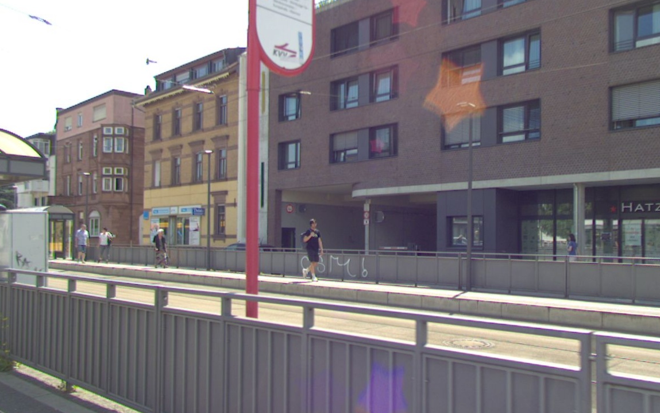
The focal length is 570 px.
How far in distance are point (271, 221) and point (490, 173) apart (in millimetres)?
15263

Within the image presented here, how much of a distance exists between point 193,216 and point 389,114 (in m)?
19.2

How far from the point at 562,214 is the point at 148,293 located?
17.5 m

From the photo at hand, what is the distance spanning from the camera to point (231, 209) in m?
39.0

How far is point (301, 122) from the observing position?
3404 centimetres

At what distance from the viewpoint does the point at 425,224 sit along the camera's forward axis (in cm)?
3695

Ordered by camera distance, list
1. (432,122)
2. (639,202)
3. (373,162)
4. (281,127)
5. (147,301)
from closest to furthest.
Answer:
(147,301) → (639,202) → (432,122) → (373,162) → (281,127)

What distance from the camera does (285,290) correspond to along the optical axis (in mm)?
16200

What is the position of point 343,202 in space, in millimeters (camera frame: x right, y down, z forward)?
(949, -269, 39893)

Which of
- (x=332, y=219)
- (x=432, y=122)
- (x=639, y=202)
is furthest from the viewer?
(x=332, y=219)

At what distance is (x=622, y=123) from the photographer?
21838mm

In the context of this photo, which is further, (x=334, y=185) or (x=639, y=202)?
(x=334, y=185)

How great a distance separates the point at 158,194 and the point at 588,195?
109 feet

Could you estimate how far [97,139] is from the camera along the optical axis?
179ft

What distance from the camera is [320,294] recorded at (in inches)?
595

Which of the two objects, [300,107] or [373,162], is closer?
[373,162]

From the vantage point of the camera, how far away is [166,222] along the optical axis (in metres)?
49.0

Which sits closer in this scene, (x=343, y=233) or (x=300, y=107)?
(x=300, y=107)

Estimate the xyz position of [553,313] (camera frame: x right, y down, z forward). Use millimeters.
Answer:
(4200, 1960, 10567)

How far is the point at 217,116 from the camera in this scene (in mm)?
41005

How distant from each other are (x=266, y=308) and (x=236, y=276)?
5639 millimetres

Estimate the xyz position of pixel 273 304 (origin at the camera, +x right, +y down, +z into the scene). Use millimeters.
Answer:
(-1309, 2220, 13349)

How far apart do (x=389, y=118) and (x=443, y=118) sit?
122 inches
